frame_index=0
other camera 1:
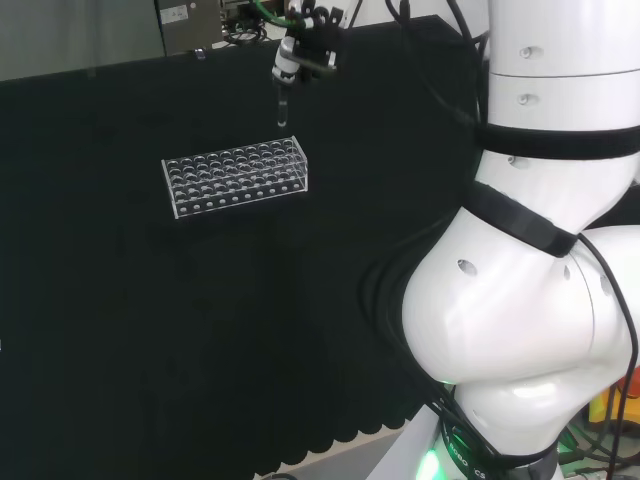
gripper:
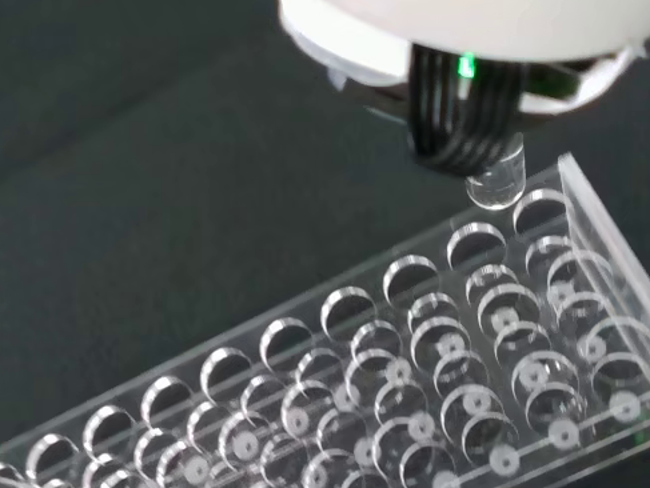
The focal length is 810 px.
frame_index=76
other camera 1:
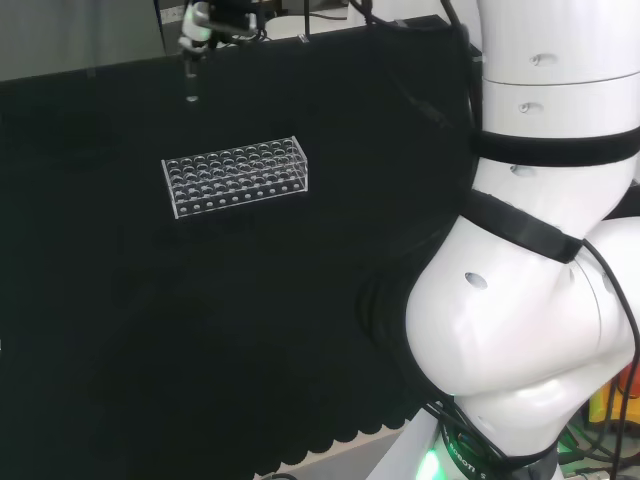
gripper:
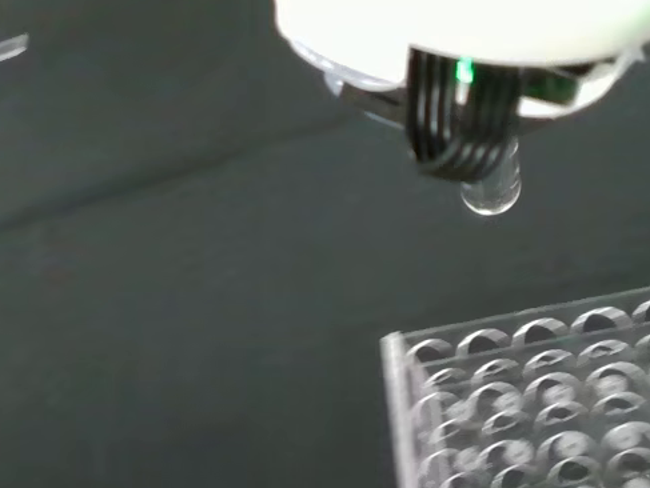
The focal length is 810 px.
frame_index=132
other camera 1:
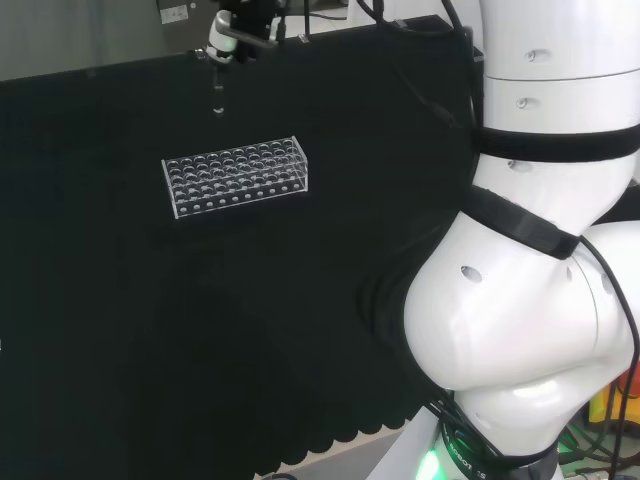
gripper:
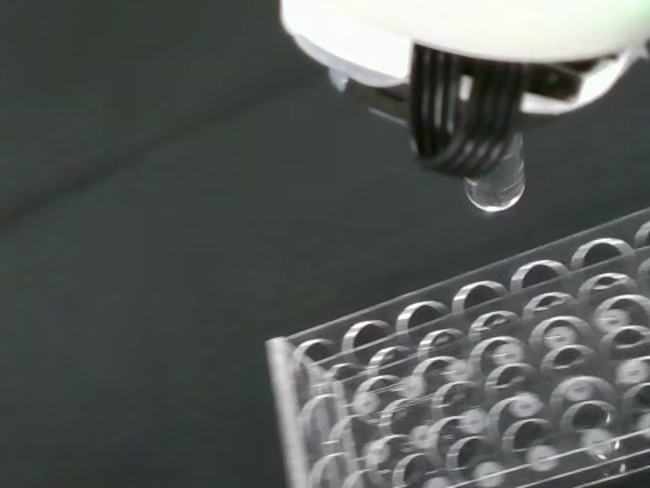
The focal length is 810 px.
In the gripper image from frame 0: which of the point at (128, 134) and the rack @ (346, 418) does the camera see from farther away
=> The point at (128, 134)
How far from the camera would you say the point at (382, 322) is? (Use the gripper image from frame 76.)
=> 43.7 cm
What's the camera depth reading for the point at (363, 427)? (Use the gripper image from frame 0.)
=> 33.0 cm
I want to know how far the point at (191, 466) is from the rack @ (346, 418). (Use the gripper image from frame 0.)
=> 7.1 cm
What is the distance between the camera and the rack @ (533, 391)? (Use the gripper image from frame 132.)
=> 36.3 cm
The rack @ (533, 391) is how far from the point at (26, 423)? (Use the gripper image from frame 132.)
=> 27.9 cm
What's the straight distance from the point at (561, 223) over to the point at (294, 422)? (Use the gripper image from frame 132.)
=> 16.5 cm
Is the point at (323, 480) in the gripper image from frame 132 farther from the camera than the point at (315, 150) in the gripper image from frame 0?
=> No
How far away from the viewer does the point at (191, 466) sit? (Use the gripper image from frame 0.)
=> 34.7 cm
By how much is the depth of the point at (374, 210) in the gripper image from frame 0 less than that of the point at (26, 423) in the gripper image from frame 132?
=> 8.4 cm
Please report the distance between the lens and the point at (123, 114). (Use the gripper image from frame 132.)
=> 53.3 cm
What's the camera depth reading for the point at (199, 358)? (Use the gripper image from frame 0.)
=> 36.9 cm
